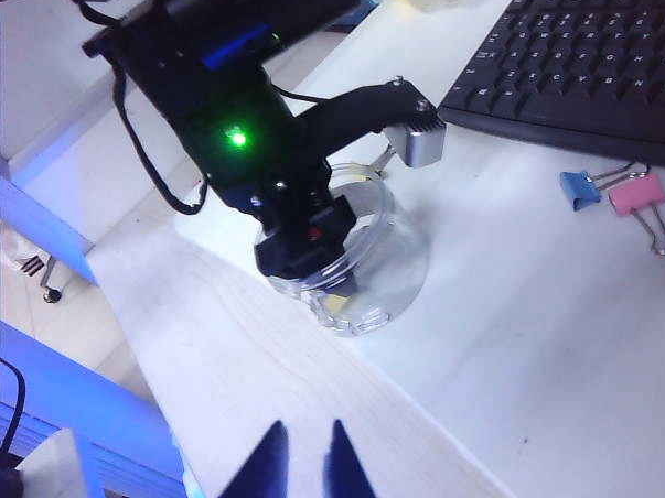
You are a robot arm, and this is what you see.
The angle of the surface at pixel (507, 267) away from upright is 90°.
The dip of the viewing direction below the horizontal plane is 39°.
